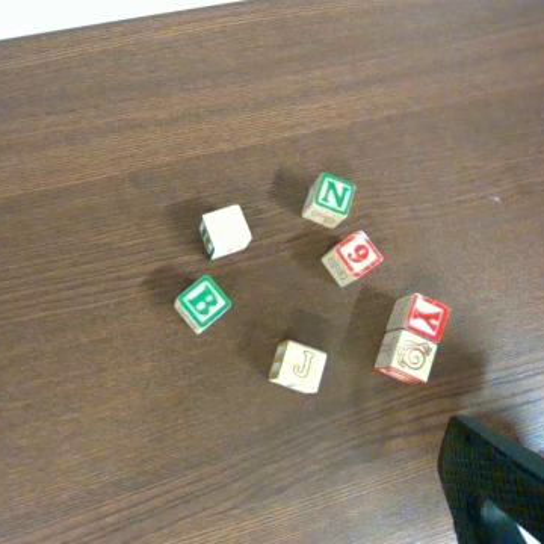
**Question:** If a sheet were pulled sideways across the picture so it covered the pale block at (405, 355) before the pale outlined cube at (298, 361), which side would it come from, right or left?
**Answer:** right

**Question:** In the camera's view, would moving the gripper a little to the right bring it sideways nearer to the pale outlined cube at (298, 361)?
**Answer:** yes

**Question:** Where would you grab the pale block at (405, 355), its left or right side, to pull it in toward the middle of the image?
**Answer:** left

